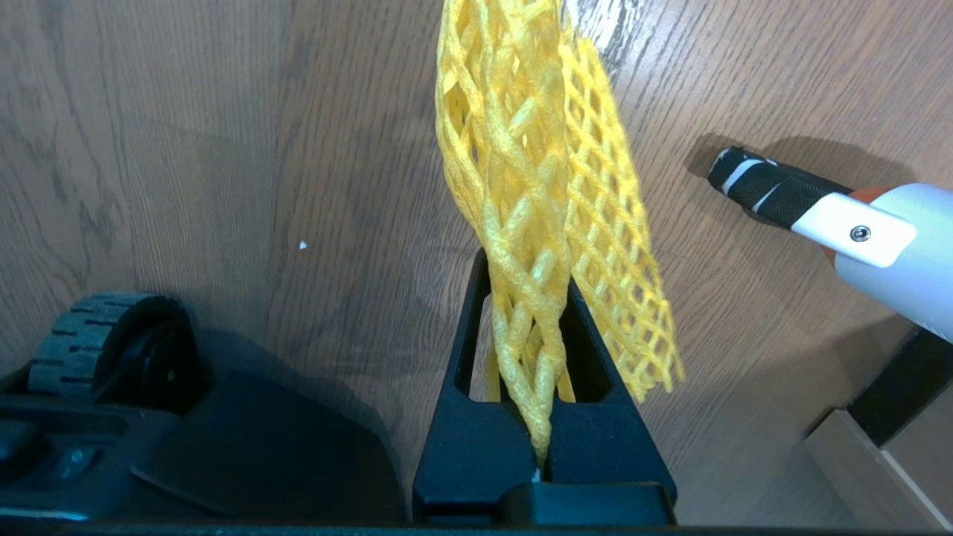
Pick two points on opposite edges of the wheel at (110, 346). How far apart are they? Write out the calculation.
Real span ≈ 13.6 cm
Edges: (46, 338), (198, 357)
Apparent span = √((198 - 46)² + (357 - 338)²) = 153 px
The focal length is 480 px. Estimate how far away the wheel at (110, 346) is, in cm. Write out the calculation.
Depth = focal length · real span / apparent span = 480 · 13.6 / 153 = 42.7 cm
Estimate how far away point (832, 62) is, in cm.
35.3
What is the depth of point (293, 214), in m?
0.430
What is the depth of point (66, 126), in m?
0.399
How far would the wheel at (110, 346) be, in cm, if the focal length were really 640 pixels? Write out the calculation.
Depth = focal length · real span / apparent span = 640 · 13.6 / 153 = 56.9 cm
